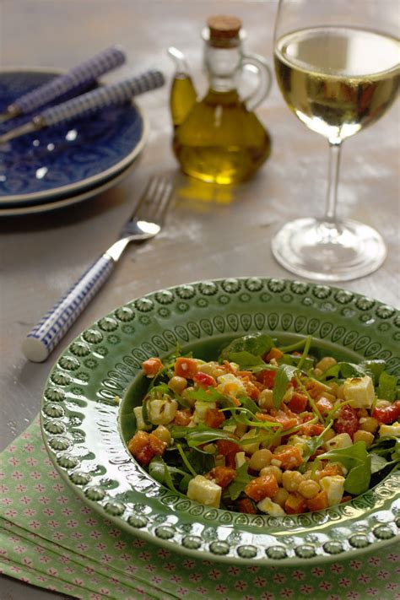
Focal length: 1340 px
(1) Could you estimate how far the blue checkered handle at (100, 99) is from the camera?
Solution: 1.038 m
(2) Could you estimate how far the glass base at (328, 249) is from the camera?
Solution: 0.933 m
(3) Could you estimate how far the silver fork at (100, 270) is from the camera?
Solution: 0.888 m
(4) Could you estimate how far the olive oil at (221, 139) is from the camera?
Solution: 0.983 m
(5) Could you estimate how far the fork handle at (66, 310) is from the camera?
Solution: 0.844 m
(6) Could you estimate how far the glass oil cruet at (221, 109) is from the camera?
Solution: 0.981 m
